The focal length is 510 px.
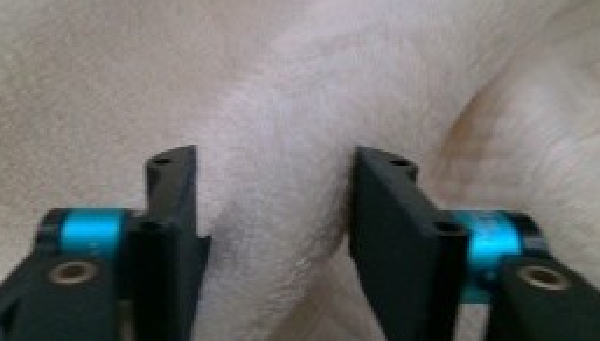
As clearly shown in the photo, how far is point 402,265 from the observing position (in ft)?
0.260

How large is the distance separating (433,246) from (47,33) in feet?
0.340

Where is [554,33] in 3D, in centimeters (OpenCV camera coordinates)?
(8.3, -4.5, 18.0)

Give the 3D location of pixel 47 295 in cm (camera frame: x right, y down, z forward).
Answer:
(-3.3, 1.6, 6.2)

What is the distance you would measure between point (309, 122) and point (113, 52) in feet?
0.185

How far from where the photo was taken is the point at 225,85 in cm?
13.7

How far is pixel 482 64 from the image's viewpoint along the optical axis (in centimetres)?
14.2

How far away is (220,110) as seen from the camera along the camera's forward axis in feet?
0.427

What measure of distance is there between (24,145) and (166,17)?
0.055 metres

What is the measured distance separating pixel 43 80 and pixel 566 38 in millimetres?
164

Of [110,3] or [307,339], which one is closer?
[307,339]

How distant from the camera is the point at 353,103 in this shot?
118 mm

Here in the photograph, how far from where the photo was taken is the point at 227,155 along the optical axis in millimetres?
116

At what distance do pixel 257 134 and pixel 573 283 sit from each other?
0.068 meters

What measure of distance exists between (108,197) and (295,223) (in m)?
0.045

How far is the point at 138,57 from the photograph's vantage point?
131 mm

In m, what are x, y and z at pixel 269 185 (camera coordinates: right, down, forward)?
(-0.006, 0.003, 0.103)

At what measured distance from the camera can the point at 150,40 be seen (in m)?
0.135

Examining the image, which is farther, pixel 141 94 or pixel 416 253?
pixel 141 94

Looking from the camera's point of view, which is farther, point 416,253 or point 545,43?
point 545,43

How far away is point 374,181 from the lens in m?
0.094

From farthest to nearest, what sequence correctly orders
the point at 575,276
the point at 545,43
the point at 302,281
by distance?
the point at 545,43 > the point at 302,281 > the point at 575,276

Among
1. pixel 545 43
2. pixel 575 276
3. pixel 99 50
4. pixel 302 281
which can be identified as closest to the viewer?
pixel 575 276
